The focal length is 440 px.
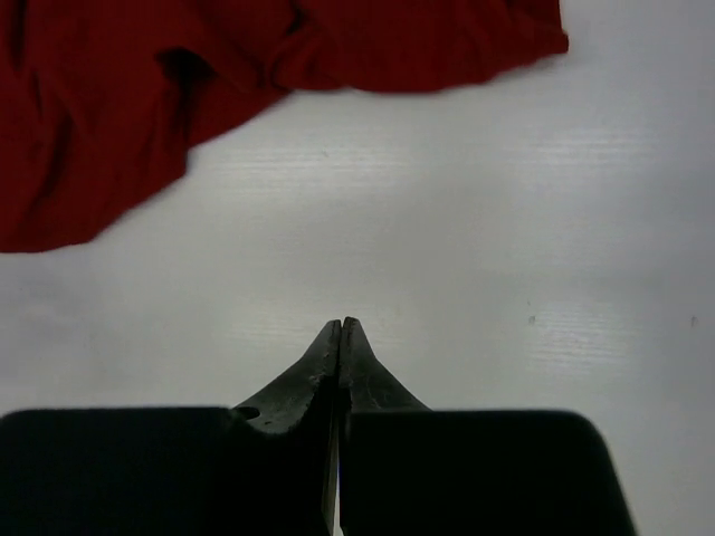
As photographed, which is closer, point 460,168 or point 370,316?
point 460,168

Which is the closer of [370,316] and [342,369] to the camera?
[342,369]

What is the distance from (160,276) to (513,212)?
269 mm

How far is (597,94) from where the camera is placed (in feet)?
0.81

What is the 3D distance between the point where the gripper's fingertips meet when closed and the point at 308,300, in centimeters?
17.4

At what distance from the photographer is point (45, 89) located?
33.9 centimetres

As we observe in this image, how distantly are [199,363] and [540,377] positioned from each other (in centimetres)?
25.8

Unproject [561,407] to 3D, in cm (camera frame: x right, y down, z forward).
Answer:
(13.1, 8.8, 28.6)

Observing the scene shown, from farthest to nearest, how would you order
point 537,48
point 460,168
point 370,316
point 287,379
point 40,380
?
point 40,380, point 370,316, point 460,168, point 537,48, point 287,379

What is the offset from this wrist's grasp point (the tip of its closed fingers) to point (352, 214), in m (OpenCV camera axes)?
(0.000, -0.057, 0.150)

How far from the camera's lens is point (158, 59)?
304 mm

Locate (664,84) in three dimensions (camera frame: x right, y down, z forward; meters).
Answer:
(0.166, -0.102, 0.237)

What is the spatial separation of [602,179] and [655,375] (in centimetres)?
12.5

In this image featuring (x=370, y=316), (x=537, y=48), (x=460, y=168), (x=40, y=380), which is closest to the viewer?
(x=537, y=48)

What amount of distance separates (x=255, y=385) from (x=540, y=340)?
8.39 inches

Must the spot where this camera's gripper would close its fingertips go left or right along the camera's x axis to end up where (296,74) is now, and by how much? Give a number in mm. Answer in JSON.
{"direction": "left", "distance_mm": 35}

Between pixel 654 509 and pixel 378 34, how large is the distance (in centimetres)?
34.7

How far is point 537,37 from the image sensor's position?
0.24m

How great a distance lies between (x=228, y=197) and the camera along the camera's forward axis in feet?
1.06

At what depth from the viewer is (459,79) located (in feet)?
0.85

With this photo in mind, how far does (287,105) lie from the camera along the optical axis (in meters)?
0.30

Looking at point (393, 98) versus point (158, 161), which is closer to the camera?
point (393, 98)

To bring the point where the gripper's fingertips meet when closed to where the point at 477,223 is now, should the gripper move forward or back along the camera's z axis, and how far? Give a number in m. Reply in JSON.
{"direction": "forward", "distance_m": 0.129}

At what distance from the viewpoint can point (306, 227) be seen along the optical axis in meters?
0.31

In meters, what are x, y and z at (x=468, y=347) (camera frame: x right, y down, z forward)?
(0.073, 0.051, 0.295)

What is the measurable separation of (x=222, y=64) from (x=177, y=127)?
58 millimetres

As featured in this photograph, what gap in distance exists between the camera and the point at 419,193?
0.28 meters
